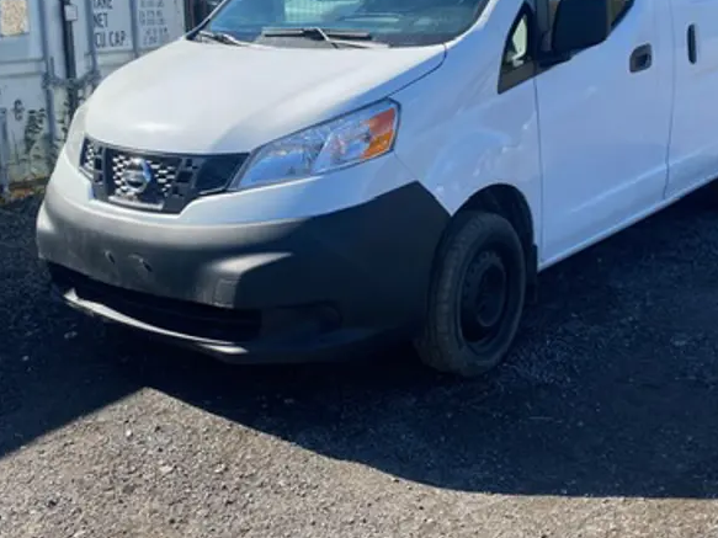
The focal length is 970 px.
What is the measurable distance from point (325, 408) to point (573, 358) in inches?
46.7

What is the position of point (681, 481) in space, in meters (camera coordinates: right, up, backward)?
(1.13, -0.74, -3.47)

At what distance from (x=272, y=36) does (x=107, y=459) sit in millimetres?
2066

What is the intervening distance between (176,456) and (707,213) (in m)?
4.57

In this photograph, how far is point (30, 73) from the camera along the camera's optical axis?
716 centimetres

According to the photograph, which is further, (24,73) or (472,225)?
(24,73)

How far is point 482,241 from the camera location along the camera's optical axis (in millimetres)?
4044

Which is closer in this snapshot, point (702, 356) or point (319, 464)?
point (319, 464)

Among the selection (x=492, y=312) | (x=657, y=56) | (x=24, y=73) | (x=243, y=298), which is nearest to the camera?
(x=243, y=298)

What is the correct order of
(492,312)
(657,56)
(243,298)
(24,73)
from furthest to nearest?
(24,73)
(657,56)
(492,312)
(243,298)

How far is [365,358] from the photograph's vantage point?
4440 mm

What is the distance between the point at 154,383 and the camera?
4339mm

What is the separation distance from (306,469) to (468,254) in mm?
1073

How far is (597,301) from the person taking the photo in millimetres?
5192

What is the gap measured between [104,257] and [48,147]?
379cm

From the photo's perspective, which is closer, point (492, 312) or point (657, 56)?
point (492, 312)

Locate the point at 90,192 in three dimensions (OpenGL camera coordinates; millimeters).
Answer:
(-1121, 320, -4070)

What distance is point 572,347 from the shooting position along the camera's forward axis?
15.0 ft

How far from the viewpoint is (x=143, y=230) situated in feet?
12.3

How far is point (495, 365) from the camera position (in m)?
4.30

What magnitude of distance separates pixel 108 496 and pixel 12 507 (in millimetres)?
322

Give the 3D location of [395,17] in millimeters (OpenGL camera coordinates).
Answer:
(167, 1137, -4345)

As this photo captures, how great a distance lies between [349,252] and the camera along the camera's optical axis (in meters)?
3.57
